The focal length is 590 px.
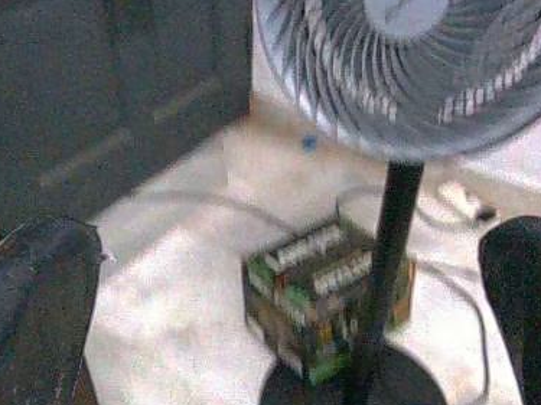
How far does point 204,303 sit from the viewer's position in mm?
1056

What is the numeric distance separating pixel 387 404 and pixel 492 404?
0.531ft

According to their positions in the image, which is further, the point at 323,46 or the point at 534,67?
the point at 323,46

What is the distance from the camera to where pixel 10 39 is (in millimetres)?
939

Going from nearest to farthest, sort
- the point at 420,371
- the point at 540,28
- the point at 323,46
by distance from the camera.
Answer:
the point at 540,28 → the point at 323,46 → the point at 420,371

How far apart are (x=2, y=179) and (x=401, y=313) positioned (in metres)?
0.73

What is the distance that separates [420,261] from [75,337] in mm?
1096

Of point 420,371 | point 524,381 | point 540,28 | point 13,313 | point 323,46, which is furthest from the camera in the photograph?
point 420,371

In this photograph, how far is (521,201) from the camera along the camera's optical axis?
1.22 metres

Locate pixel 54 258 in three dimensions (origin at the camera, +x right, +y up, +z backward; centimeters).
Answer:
(-2.9, -0.8, -7.9)

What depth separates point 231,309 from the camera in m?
1.05

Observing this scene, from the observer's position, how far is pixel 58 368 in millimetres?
82

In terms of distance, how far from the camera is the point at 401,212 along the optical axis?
65.0cm

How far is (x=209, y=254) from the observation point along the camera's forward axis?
1.15m

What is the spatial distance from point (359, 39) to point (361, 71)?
0.03m

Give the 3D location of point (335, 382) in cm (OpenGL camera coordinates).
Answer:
(10.0, -27.9, -91.7)

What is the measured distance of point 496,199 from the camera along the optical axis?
1253 mm

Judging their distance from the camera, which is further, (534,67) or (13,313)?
(534,67)

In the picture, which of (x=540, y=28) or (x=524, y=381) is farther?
(x=540, y=28)

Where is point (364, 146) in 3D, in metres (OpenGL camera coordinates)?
(0.076, 0.045, -0.483)

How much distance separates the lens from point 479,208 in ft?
4.05

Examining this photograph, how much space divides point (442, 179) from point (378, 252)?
0.67 metres

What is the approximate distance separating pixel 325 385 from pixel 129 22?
0.75m
